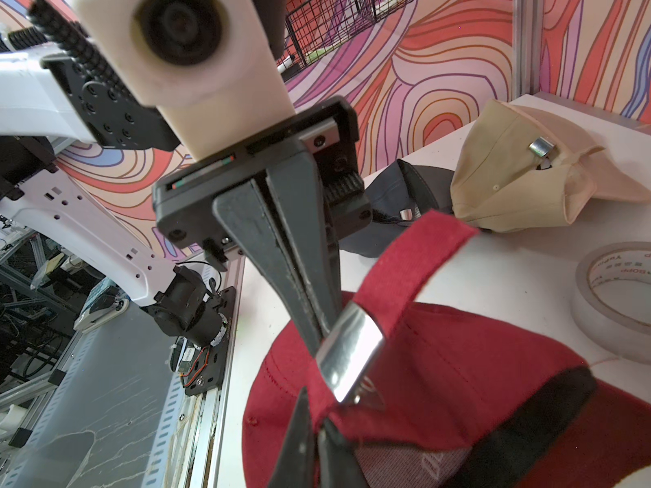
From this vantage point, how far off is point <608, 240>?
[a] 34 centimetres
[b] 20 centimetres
a
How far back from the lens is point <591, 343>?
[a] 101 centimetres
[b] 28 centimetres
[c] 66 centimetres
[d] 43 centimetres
b
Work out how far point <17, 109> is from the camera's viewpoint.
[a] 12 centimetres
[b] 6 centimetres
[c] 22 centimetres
c
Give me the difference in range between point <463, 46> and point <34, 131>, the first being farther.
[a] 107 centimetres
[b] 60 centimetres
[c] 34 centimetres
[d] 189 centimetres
c
